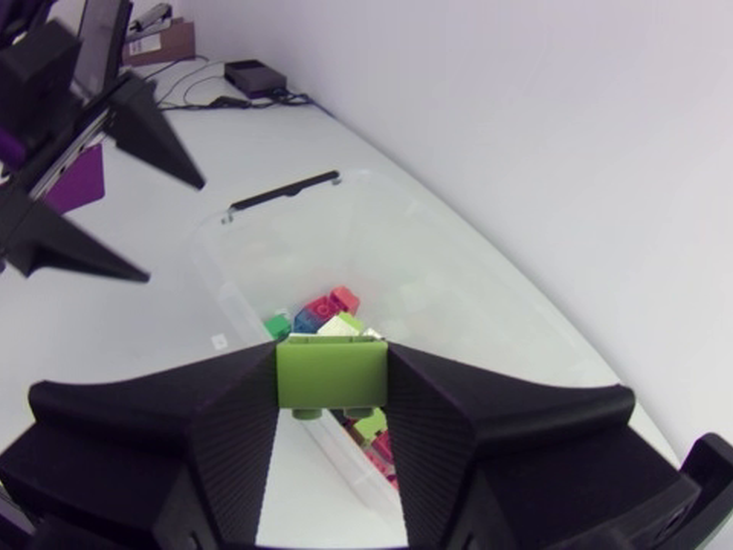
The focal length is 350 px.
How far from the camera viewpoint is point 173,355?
341 millimetres

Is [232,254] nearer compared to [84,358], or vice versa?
[232,254]

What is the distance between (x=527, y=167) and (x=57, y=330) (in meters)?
0.712

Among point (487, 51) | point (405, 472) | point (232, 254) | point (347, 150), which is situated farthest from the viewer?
point (347, 150)

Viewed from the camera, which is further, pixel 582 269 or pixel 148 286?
pixel 582 269

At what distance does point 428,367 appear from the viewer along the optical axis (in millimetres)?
73

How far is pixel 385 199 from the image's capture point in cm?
32.5

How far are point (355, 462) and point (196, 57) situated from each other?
1542mm

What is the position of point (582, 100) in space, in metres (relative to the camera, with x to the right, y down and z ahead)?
(0.303, -0.232, 0.365)

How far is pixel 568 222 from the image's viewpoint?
461mm

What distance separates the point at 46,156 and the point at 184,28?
214.1 centimetres

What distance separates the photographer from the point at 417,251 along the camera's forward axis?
319mm

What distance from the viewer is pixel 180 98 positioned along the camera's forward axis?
2.616ft

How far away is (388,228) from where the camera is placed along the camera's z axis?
335 mm

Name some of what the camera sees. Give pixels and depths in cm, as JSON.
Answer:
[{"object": "green brick", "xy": [332, 372], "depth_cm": 8.7}]

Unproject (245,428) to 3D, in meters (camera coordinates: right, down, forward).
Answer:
(-0.024, 0.032, 0.063)

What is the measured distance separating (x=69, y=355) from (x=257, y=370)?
16.16 inches

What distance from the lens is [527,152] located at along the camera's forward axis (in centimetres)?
47.3
